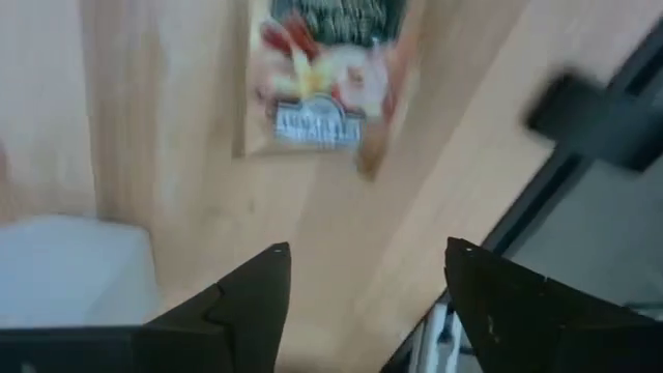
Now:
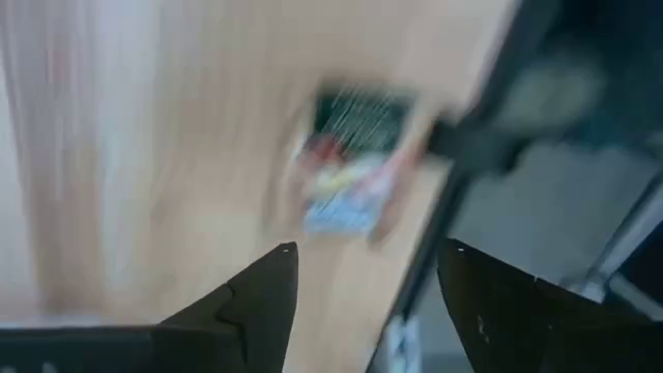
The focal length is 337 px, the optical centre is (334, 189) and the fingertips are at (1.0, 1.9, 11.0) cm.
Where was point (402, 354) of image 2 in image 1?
[445, 340]
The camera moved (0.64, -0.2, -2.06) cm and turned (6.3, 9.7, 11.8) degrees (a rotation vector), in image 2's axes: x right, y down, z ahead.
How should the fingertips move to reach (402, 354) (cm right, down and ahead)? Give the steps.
Same point in image 1: (445, 340)
Lens distortion: small
Without the rotation = (445, 340) rotated by (-6.3, -9.7, -11.8) degrees = (421, 357)
Shift in x = 421 - 402 = 19 px
Pixels from centre = 421 - 334 = 87 px
Depth = (focal length * move right - pixels from centre * move ahead) / shift = (337 * 0.64 - 87 * (-2.06)) / 19 = (215.68 - (-179.22)) / 19 = 394.9 / 19 = 20.8 cm
Right of the camera: about 4.3 cm
Down from the camera: about 10.3 cm
Offset = (right, down, depth) - fingertips = (4.3, 10.3, 20.8) - (1.0, 1.9, 11.0) = (3.3, 8.4, 9.8) cm
Between the fingers? no
